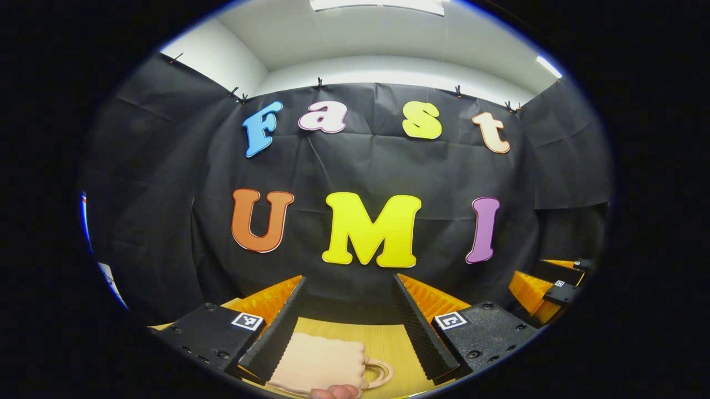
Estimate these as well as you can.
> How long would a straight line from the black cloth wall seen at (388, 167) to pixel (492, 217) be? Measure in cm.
48.8 cm
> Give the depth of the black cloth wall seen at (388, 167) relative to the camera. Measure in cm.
61.6 cm
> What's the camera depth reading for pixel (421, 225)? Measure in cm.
56.9 cm
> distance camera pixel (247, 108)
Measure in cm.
72.3 cm
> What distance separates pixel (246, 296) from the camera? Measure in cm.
55.9 cm
